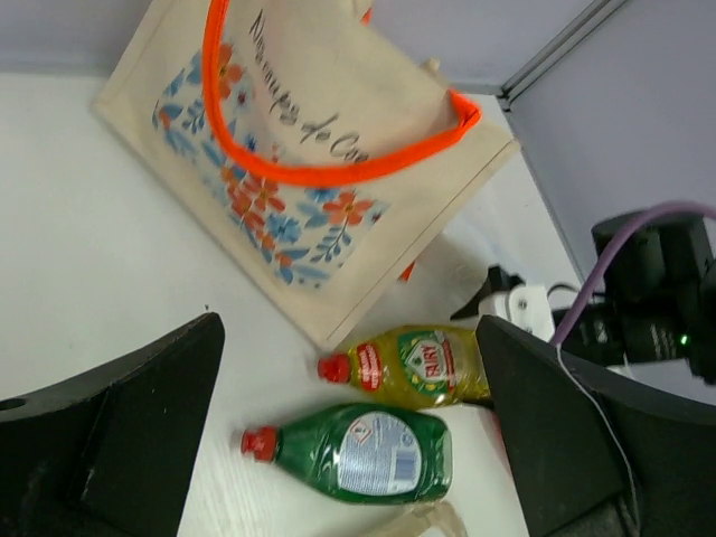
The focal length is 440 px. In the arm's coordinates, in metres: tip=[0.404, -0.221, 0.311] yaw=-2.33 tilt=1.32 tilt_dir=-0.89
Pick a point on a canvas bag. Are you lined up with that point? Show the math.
Canvas bag: at (317, 151)
Going straight down, the gripper lands at: (204, 413)
Offset right in the picture ≈ 0.026 m
Offset up in the picture ≈ 0.172 m
Picture right, in the arm's axes = (cos(yaw), sin(yaw)) = (cos(-2.33), sin(-2.33)) = (-0.688, -0.725)
Picture up, in the arm's axes = (-sin(yaw), cos(yaw)) = (0.725, -0.688)
Move = offset right * picture right + offset up * picture up = 0.026 * (-0.688, -0.725) + 0.172 * (0.725, -0.688) = (0.107, -0.137) m
Target = tip + move = (0.404, -0.221) + (0.107, -0.137) = (0.511, -0.358) m
Length of the move = sqrt(0.107^2 + (-0.137)^2) = 0.174 m
Lined up (within 0.02 m)? 0.174 >= 0.02, so no
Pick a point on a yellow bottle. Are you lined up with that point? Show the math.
Yellow bottle: at (416, 368)
Going straight down, the gripper lands at: (204, 413)
Offset right in the picture ≈ 0.201 m
Offset up in the picture ≈ 0.054 m
Picture right, in the arm's axes = (cos(yaw), sin(yaw)) = (cos(-2.33), sin(-2.33)) = (-0.688, -0.725)
Picture up, in the arm's axes = (-sin(yaw), cos(yaw)) = (0.725, -0.688)
Move = offset right * picture right + offset up * picture up = 0.201 * (-0.688, -0.725) + 0.054 * (0.725, -0.688) = (-0.099, -0.183) m
Target = tip + move = (0.404, -0.221) + (-0.099, -0.183) = (0.305, -0.404) m
Length of the move = sqrt((-0.099)^2 + (-0.183)^2) = 0.208 m
Lined up (within 0.02 m)? 0.208 >= 0.02, so no
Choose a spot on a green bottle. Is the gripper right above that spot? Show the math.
Green bottle: at (361, 452)
Going straight down, the gripper lands at: (204, 413)
Offset right in the picture ≈ 0.138 m
Offset up in the picture ≈ -0.029 m
Picture right, in the arm's axes = (cos(yaw), sin(yaw)) = (cos(-2.33), sin(-2.33)) = (-0.688, -0.725)
Picture up, in the arm's axes = (-sin(yaw), cos(yaw)) = (0.725, -0.688)
Move = offset right * picture right + offset up * picture up = 0.138 * (-0.688, -0.725) + (-0.029) * (0.725, -0.688) = (-0.116, -0.080) m
Target = tip + move = (0.404, -0.221) + (-0.116, -0.080) = (0.288, -0.301) m
Length of the move = sqrt((-0.116)^2 + (-0.080)^2) = 0.141 m
Lined up (within 0.02 m)? 0.141 >= 0.02, so no
